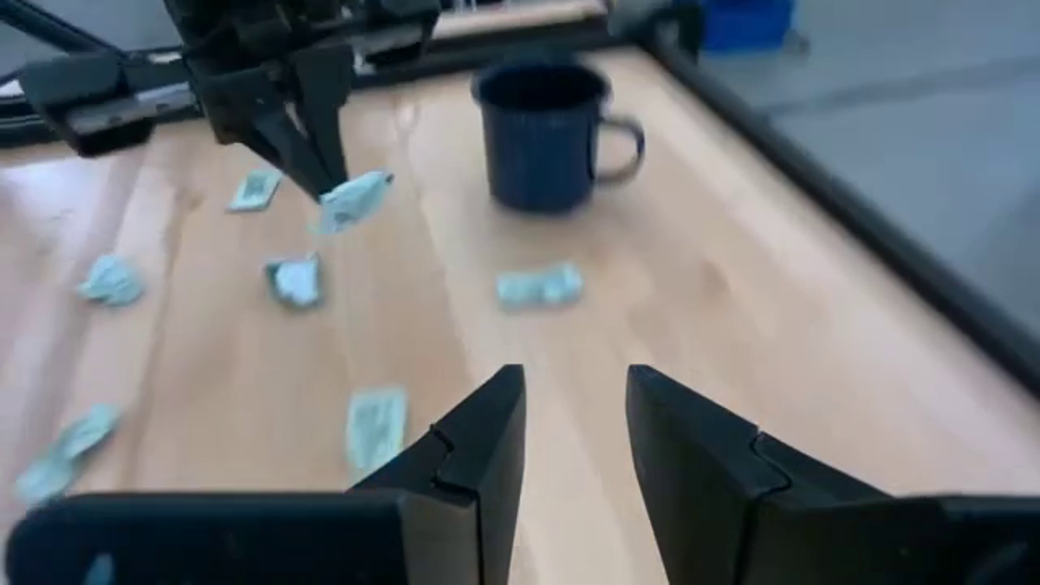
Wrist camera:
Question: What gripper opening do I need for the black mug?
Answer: 109 mm.

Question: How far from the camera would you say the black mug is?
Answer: 425 mm.

